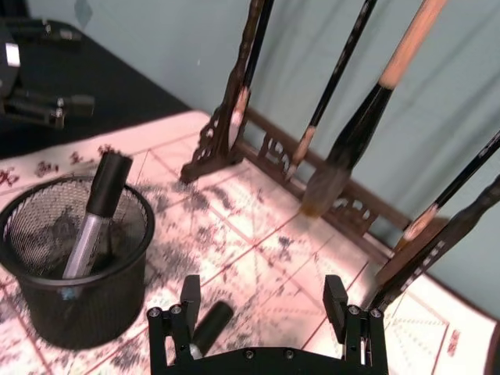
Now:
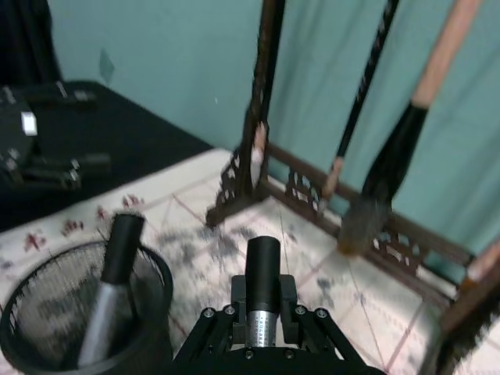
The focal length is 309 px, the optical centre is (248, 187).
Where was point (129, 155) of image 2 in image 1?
[106, 105]
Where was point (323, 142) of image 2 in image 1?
[297, 114]
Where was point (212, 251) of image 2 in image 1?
[185, 204]
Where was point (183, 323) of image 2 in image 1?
[155, 264]
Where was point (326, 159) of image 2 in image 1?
[300, 127]
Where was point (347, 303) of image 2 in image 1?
[302, 259]
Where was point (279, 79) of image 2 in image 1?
[262, 47]
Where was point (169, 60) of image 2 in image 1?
[153, 13]
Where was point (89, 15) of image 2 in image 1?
out of view
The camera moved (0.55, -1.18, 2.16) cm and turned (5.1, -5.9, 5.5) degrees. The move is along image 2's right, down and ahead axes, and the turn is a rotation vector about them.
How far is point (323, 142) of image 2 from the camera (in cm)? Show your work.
In image 1: (297, 114)
Lens distortion: small
With the camera's turn undone = (297, 114) rotated by (-5.1, 5.9, -5.5) degrees = (323, 135)
Shift in y = 135 - 142 = -7 px, too small to triangulate
Estimated depth ≈ 39.0 cm
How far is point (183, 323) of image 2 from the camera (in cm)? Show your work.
In image 1: (155, 264)
Lens distortion: small
With the camera's turn undone = (155, 264) rotated by (-5.1, 5.9, -5.5) degrees = (196, 299)
Shift in y = 299 - 323 = -24 px
Pixels from centre = 299 - 187 = 112 px
Depth = (focal length * move down - pixels from centre * move ahead) / shift = (309 * (-1.18) - 112 * 2.16) / (-24) = (-364.62 - 241.92) / (-24) = -606.54 / (-24) = 25.3 cm
